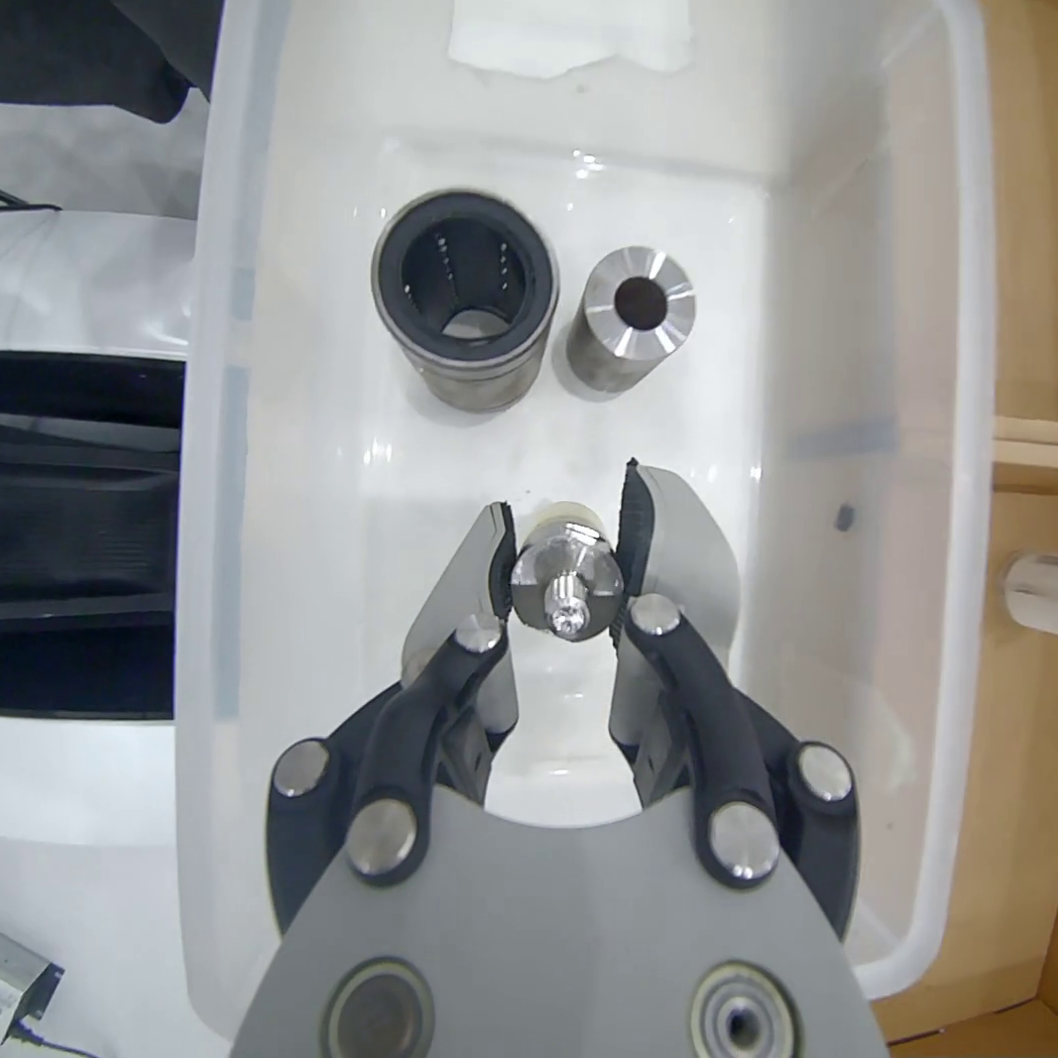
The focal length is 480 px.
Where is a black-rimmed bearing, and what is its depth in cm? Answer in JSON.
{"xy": [464, 275], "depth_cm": 16.8}
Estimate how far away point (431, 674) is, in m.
0.080
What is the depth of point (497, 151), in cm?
19.9
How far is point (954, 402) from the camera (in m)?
0.125
